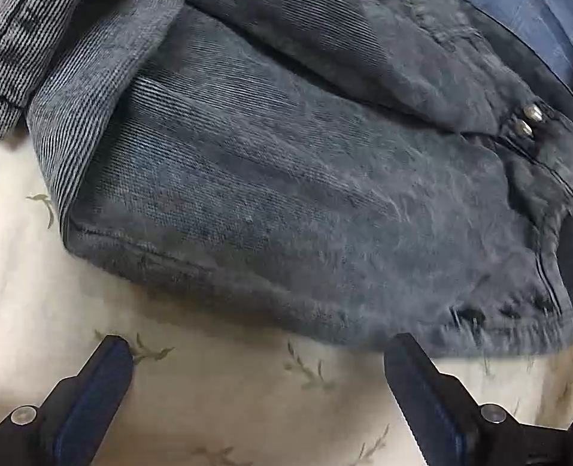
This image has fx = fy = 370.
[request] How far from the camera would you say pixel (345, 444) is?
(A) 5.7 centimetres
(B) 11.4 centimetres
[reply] B
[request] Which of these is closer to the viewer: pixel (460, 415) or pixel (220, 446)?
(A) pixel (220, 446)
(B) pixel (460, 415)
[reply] B
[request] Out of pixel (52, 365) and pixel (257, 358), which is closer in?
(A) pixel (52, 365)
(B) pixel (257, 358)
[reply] A
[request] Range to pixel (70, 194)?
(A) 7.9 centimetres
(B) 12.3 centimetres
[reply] A
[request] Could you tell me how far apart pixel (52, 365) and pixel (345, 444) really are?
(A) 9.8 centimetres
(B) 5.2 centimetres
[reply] A
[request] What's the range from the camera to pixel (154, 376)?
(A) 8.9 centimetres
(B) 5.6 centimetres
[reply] A
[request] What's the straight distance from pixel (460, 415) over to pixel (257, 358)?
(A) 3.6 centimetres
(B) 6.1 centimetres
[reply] B
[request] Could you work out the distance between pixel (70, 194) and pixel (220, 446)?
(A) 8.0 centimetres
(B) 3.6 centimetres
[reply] A
